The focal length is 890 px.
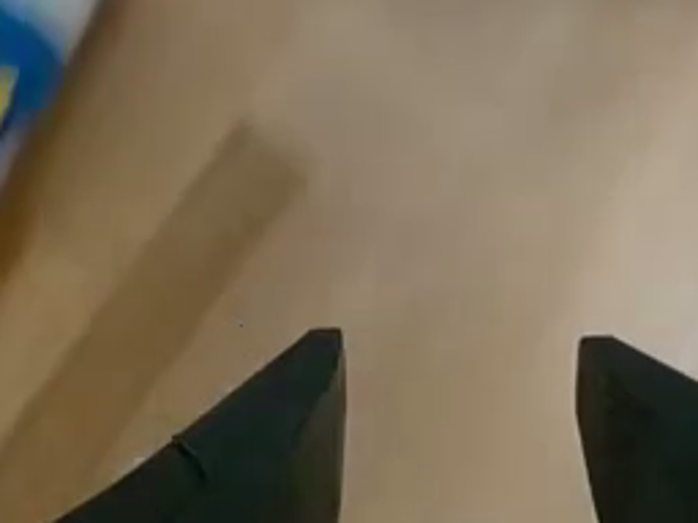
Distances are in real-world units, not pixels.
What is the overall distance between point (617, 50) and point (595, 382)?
0.125 m

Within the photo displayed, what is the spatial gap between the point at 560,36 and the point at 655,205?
4.5cm

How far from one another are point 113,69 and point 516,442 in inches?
5.13

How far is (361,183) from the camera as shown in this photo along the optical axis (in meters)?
0.205

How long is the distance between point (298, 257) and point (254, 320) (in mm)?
17

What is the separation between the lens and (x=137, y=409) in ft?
0.675

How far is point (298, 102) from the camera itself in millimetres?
209

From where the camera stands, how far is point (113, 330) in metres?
0.208

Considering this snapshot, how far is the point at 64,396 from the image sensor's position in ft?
0.684

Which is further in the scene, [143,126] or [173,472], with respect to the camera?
[143,126]

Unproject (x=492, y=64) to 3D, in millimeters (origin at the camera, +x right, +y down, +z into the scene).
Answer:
(34, -46, 204)

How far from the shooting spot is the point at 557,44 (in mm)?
202

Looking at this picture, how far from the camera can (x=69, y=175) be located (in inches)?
8.44

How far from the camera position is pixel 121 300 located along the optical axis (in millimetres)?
209

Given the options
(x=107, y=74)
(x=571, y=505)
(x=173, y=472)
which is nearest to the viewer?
(x=173, y=472)

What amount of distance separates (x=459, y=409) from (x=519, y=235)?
41 mm

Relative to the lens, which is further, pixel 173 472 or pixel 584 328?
pixel 584 328

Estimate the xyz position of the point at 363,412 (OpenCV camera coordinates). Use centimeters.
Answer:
(0.3, 3.4, 19.9)

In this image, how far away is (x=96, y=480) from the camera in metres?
0.206

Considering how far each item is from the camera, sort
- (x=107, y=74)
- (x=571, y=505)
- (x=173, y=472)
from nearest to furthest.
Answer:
(x=173, y=472) < (x=571, y=505) < (x=107, y=74)

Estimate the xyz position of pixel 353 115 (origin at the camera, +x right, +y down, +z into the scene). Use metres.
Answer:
(0.001, -0.034, 0.207)

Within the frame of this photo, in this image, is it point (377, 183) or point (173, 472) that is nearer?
point (173, 472)

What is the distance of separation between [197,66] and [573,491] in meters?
0.131
